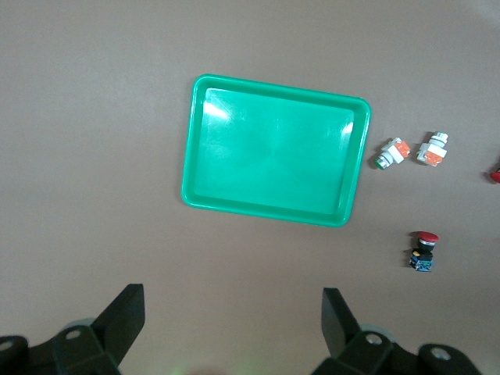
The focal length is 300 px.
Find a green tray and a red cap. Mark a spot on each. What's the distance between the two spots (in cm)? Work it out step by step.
Green tray: at (275, 151), depth ≈ 60.2 cm
Red cap: at (430, 237), depth ≈ 61.6 cm
Difference in the image plane ≈ 36.3 cm
Depth difference = 61.6 - 60.2 = 1.4 cm
Distance = √(difference in the image plane² + depth difference²) = √(36.3² + 1.4²) = 36.3 cm
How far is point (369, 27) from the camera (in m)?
0.56
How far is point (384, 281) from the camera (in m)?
0.66
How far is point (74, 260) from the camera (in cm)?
63.9
